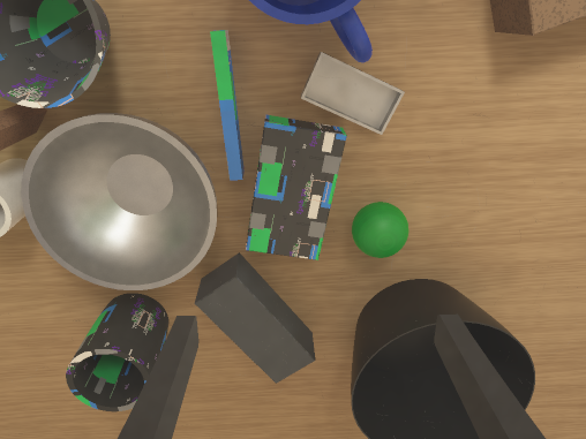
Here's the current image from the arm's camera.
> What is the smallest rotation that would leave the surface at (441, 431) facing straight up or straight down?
80 deg.
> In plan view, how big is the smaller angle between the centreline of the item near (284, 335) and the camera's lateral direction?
54 deg.
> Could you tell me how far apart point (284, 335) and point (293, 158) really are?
14.5 cm.
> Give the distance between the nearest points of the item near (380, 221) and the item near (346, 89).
5.0 cm.
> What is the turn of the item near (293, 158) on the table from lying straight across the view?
80 deg.
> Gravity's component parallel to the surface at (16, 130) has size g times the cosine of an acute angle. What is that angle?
0 deg.
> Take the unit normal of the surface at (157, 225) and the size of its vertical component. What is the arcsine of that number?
56 deg.
